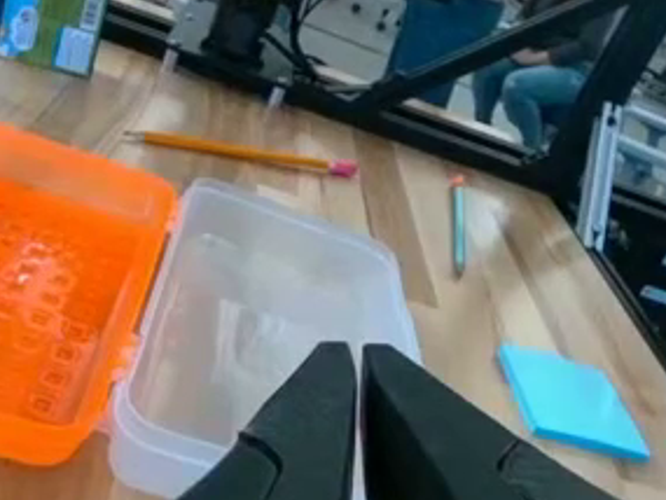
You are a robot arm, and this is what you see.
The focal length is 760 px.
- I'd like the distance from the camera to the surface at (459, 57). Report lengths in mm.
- 743 mm.
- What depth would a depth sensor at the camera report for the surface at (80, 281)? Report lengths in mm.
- 384 mm.
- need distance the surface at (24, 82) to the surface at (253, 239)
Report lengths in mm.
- 247 mm.
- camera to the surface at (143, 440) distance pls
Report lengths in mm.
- 262 mm.
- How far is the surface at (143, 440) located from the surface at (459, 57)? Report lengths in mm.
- 576 mm.
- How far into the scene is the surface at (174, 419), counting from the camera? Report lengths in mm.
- 328 mm.
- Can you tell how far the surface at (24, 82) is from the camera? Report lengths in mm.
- 566 mm.
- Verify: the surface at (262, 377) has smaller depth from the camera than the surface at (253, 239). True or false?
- True.
